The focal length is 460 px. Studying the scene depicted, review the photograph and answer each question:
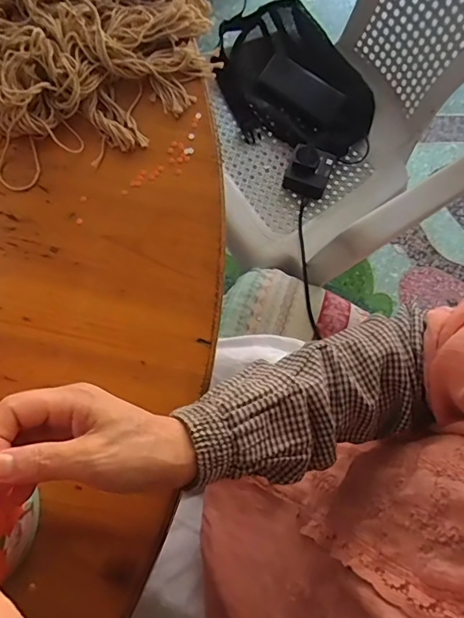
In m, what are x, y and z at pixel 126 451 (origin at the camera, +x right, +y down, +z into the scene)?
(-0.060, 0.081, 0.259)

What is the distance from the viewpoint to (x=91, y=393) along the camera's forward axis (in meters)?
0.28

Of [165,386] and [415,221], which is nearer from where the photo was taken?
[165,386]

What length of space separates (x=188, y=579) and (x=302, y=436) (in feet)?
1.02

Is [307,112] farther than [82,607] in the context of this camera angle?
Yes

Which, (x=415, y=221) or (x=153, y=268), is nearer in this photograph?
(x=153, y=268)

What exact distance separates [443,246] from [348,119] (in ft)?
1.72

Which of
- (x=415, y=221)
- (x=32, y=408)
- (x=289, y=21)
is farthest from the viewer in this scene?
(x=289, y=21)

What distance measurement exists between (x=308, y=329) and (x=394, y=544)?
0.36 m

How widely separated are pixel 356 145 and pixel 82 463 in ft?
2.47

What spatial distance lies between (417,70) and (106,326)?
0.69 meters

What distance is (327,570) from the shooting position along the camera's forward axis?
36.2cm

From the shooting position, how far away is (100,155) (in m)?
0.41

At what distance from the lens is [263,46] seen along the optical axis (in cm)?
83.0

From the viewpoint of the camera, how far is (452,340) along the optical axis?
0.32 metres

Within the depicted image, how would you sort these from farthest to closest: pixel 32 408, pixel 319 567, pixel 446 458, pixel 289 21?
1. pixel 289 21
2. pixel 319 567
3. pixel 446 458
4. pixel 32 408

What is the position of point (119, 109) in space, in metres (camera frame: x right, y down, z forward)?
(-0.101, -0.180, 0.410)

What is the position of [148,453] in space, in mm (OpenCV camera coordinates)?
(-48, 84, 265)

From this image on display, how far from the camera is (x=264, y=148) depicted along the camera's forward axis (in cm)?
81.8

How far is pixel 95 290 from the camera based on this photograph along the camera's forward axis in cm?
38.6

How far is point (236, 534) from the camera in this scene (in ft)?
1.57

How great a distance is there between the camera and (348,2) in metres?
1.26

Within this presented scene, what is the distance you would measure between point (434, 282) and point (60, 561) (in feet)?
3.52
